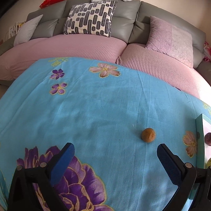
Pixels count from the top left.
Let me know the depth of the small brown fruit at (x=148, y=137). Answer in a sentence. Relative to the camera, the small brown fruit at (x=148, y=137) sits at a depth of 0.148 m.
Let me know the depth of pixel (x=154, y=107). Answer in a sentence. Relative to the camera, pixel (x=154, y=107) sits at a depth of 0.212 m.
Let me know the depth of pixel (x=160, y=41). Answer in a sentence. Relative to the camera, pixel (x=160, y=41) sits at a depth of 0.495 m.
Let me know the depth of pixel (x=158, y=136). Answer in a sentence. Relative to the camera, pixel (x=158, y=136) sits at a depth of 0.167 m.
Let me know the depth of pixel (x=140, y=32). Answer in a sentence. Relative to the camera, pixel (x=140, y=32) sits at a depth of 0.632 m.
